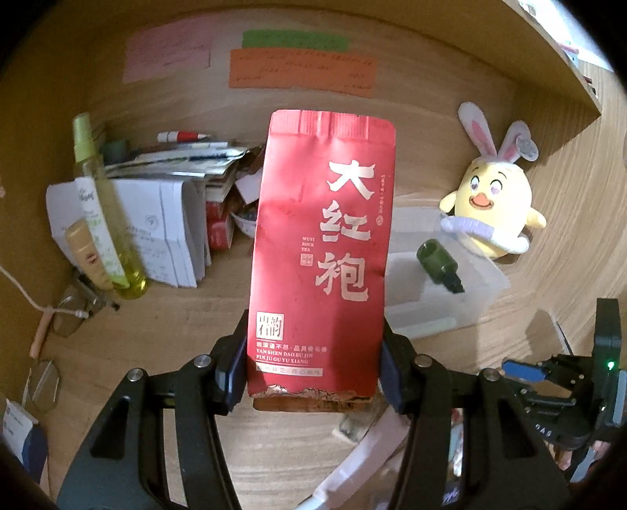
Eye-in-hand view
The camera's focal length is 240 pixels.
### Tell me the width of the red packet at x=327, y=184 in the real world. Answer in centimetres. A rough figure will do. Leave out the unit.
5

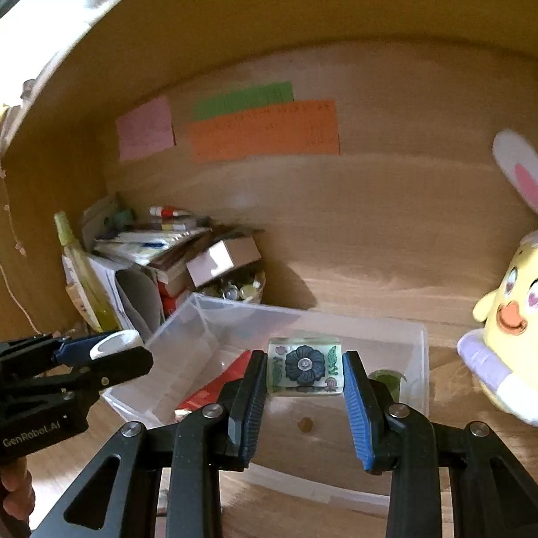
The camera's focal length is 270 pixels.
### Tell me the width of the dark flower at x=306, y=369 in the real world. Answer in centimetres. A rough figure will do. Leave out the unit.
2

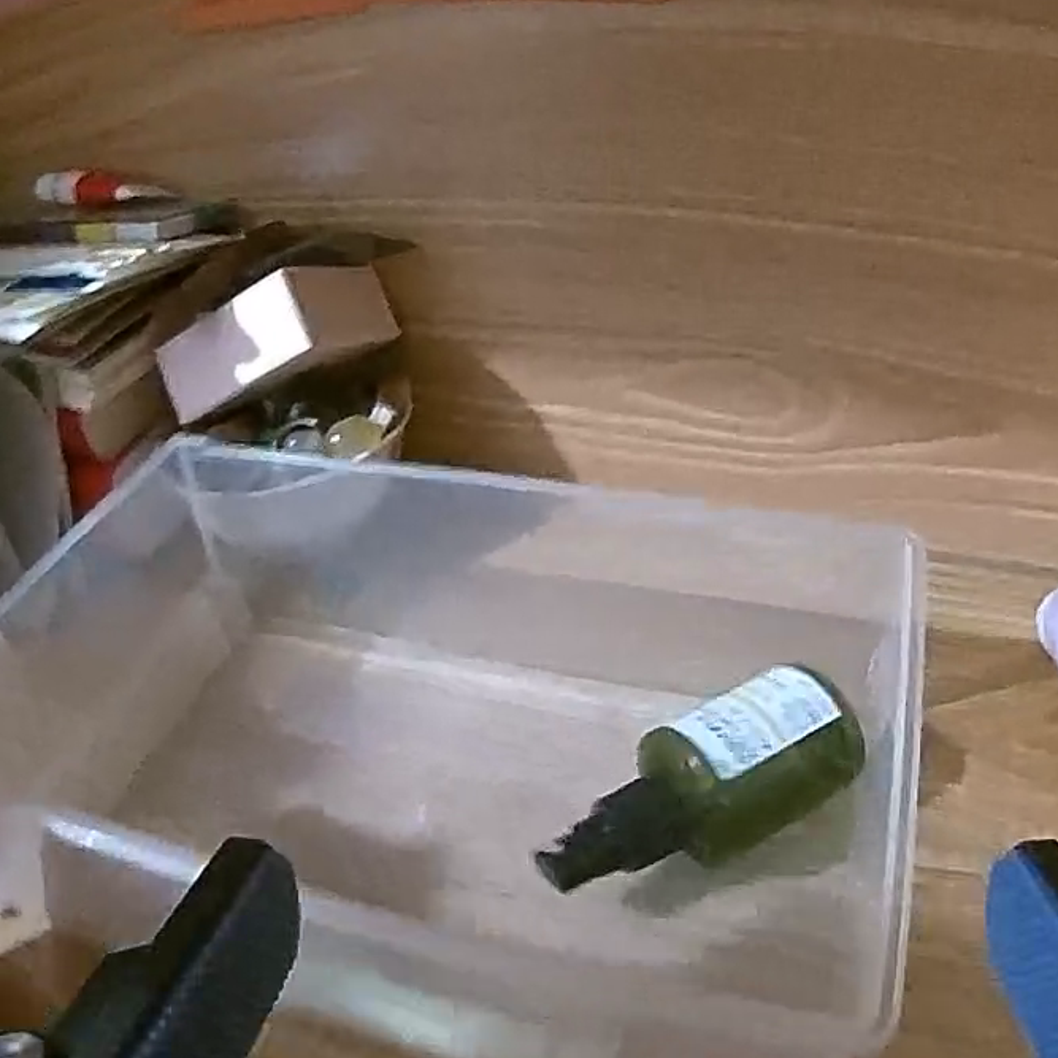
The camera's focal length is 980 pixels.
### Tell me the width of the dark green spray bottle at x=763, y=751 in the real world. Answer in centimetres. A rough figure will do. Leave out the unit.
4

